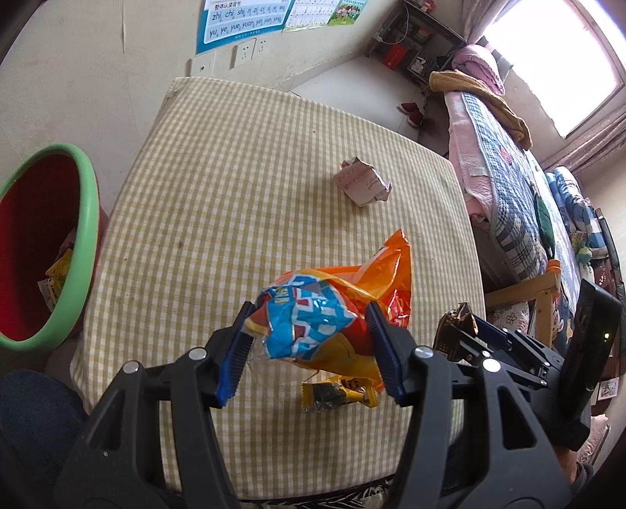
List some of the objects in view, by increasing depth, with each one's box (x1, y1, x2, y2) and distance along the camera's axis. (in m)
yellow candy wrapper: [302, 375, 378, 412]; 0.169 m
crumpled paper: [333, 157, 392, 207]; 0.286 m
red shoe: [407, 108, 424, 128]; 1.314 m
red shoe: [398, 102, 419, 115]; 1.352 m
red box: [382, 44, 408, 69]; 1.576 m

